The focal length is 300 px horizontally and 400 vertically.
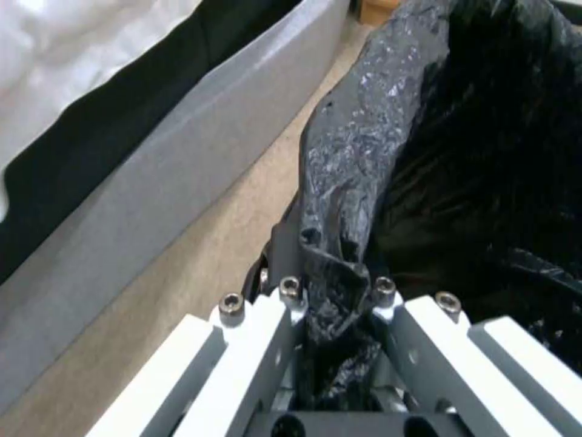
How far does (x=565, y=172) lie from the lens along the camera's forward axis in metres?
0.164

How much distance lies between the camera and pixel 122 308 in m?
0.485

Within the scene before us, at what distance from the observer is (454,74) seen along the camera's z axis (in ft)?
0.548

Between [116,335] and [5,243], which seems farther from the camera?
[116,335]

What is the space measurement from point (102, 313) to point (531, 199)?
0.562m

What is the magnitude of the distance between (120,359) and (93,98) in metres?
0.292

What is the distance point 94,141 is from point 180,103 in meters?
0.146

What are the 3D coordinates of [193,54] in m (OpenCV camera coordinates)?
(-0.149, -0.184, 0.446)

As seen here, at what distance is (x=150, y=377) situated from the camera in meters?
0.069

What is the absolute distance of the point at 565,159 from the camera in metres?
0.161

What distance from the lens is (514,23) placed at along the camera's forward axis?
14.7 cm

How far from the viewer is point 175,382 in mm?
68

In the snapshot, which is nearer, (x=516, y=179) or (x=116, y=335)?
(x=516, y=179)

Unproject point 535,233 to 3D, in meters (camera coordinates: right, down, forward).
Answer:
(0.157, 0.008, 0.188)

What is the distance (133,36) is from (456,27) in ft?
0.973

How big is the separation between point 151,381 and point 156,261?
1.665ft

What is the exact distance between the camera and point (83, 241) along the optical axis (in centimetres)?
39.3

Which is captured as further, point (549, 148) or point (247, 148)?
point (247, 148)

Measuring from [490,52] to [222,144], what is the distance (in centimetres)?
45.4

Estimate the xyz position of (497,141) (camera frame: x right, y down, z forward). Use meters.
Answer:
(0.125, -0.034, 0.178)

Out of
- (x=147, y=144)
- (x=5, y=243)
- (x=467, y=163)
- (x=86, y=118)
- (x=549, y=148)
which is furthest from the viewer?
(x=147, y=144)

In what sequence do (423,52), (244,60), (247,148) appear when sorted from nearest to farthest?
(423,52) < (244,60) < (247,148)

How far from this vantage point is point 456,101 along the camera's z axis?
0.174 meters
